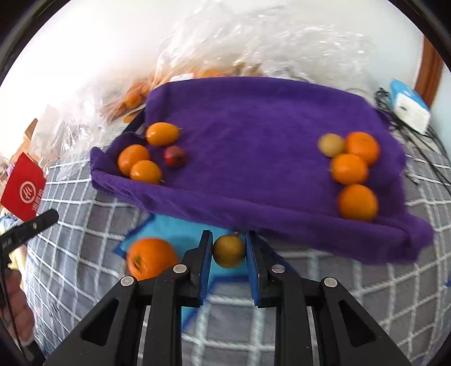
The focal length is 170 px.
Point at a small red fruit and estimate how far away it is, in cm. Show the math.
Pixel: (174, 155)
Opposite edges: (175, 145), (175, 167)
Span in the image = 167 - 145 = 22 px
Real span ≈ 2.3 cm
Depth = focal length × real span / span in the image = 170 × 2.3 / 22 = 17.8 cm
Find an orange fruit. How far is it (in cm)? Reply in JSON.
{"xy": [149, 256], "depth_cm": 10.8}
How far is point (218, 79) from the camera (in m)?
0.227
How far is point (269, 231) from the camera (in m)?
0.122
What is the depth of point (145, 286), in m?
0.068
